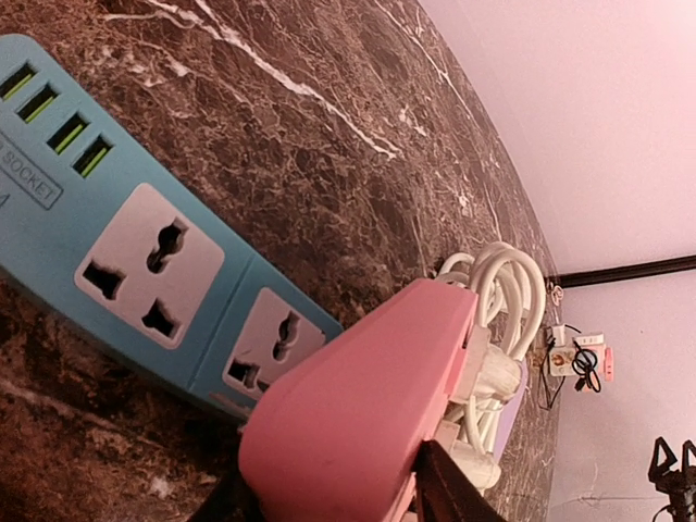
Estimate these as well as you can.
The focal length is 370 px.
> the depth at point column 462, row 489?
2.6 inches
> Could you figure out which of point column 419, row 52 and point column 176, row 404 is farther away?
point column 419, row 52
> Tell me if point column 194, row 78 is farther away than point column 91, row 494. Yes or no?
yes
